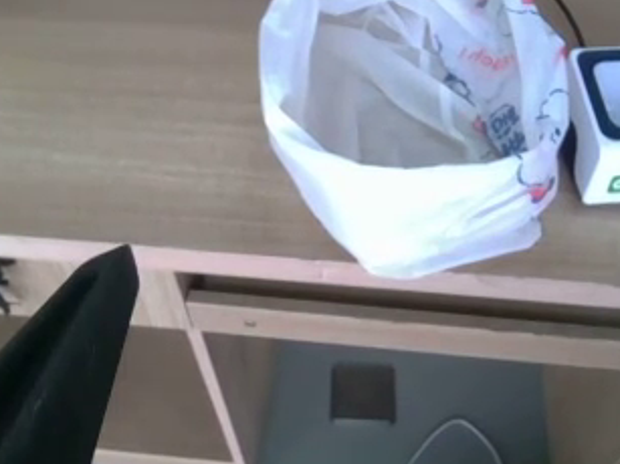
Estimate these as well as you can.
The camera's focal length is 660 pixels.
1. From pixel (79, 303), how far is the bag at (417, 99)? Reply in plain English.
Roughly 50.7 centimetres.
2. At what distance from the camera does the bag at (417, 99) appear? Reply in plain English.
It's about 58.7 centimetres away.
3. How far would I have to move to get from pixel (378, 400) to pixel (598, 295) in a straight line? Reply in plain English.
About 72.7 centimetres.
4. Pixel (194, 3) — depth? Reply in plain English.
69.4 centimetres, roughly.
